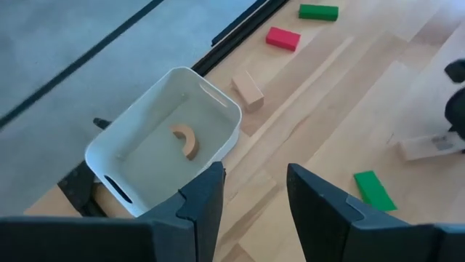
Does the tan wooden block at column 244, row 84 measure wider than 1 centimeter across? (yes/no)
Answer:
Yes
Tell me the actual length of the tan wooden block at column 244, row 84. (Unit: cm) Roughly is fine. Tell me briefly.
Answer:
Probably 7 centimeters.
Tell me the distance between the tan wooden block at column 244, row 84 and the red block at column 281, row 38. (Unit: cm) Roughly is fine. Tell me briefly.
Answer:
The distance is about 13 centimeters.
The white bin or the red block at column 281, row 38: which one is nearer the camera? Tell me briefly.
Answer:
The white bin is nearer the lens.
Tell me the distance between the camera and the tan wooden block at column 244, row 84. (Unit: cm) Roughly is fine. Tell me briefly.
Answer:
It's about 40 centimeters away.
